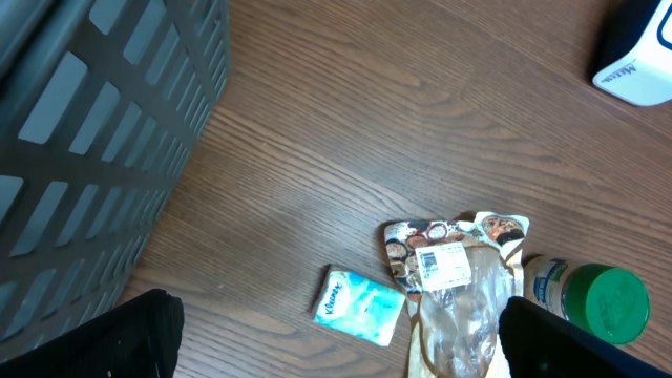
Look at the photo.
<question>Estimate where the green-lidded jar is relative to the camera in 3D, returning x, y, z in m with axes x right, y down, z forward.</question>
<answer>(0.219, 0.088, 0.288)</answer>
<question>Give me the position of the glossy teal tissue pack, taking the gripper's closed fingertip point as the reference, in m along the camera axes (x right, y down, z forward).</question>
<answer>(0.020, 0.071, 0.214)</answer>
